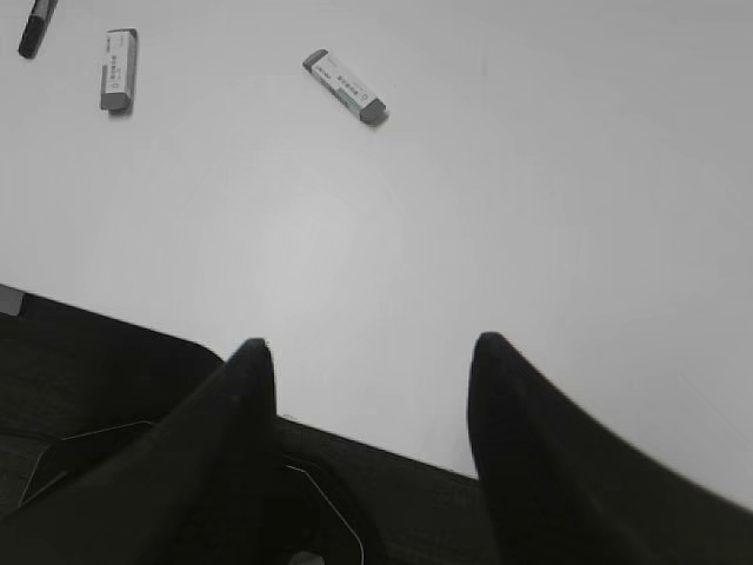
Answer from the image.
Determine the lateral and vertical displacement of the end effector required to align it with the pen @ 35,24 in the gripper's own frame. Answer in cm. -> 21.3 centimeters to the left, 5.7 centimeters up.
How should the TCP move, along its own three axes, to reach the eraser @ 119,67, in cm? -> 15.2 centimeters to the left, 3.3 centimeters up, 28.4 centimeters forward.
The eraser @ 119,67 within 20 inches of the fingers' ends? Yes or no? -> Yes.
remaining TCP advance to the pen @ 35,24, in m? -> Approximately 0.315 meters.
